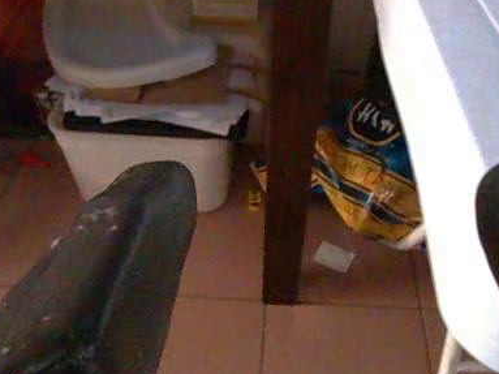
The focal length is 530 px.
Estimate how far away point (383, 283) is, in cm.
92.5
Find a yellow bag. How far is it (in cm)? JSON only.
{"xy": [373, 176], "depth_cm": 87.2}
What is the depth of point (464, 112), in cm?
16.7
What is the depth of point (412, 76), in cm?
21.6
